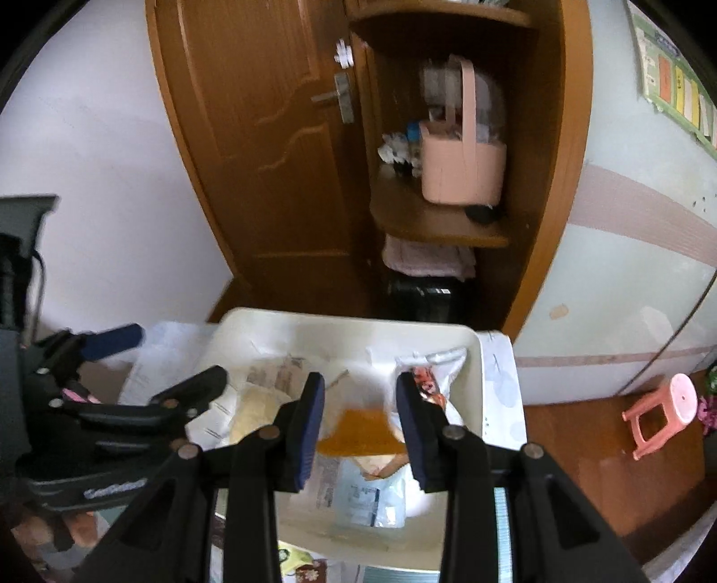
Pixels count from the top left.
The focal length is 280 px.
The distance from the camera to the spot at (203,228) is 116.9 centimetres.
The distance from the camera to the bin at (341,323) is 31.1 centimetres.
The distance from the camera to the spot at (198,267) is 118.2 centimetres.
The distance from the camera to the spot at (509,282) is 49.0 centimetres.
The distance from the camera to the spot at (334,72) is 66.3 centimetres.
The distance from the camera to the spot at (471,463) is 6.1 centimetres.
